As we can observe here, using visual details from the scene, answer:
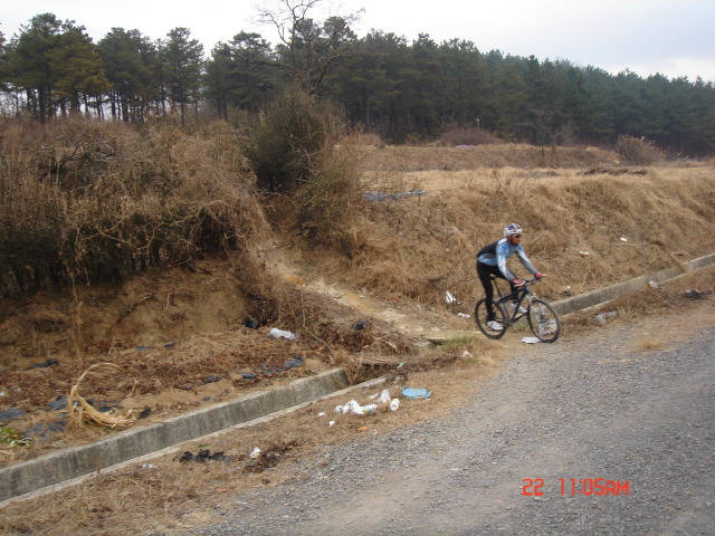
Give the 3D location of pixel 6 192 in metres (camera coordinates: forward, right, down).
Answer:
(8.27, -4.84, -1.04)

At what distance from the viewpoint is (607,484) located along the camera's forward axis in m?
4.57

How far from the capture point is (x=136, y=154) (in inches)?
398

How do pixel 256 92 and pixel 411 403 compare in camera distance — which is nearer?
pixel 411 403

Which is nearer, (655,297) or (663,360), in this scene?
(663,360)

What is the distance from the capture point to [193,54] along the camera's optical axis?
44156 mm

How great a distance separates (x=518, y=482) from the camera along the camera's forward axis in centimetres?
474

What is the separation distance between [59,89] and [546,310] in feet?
90.5

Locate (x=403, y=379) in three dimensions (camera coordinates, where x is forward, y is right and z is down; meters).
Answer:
(8.37, 0.65, 1.55)

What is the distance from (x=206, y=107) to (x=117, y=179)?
1143 inches

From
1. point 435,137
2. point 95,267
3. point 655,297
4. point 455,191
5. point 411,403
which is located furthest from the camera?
point 435,137

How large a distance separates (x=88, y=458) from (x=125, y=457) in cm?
38

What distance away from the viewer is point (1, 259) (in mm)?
8094

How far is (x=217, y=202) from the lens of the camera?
10164 mm

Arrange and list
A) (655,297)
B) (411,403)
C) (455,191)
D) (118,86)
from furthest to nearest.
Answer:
(118,86)
(455,191)
(655,297)
(411,403)

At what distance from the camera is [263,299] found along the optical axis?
10.7 m

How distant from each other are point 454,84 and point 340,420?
2289 inches

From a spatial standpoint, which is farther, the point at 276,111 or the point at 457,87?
the point at 457,87

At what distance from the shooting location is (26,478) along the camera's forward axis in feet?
18.0

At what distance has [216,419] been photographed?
7047 mm

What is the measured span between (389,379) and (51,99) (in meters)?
29.0

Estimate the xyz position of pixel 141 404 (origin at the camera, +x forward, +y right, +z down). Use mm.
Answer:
(7000, -2520, 1595)

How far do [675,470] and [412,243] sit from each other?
999 centimetres
